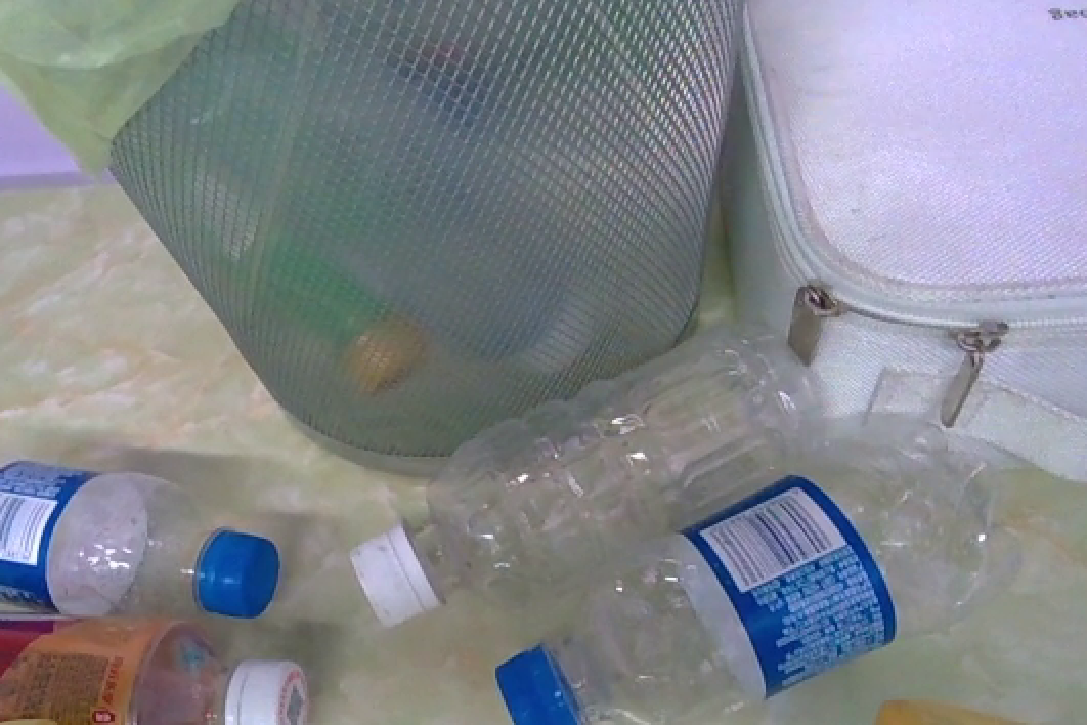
- Which would turn out longer in real life, the blue-capped bottle @ (871, 545) or the blue cap @ (535, 689)?
- The blue-capped bottle.
- right or left: where does the blue-capped bottle @ (871, 545) have to go to get to the blue cap @ (535, 689)?
- Left.
- On screen, is the blue-capped bottle @ (871, 545) positioned down or up compared with the blue cap @ (535, 689)?
- Up.
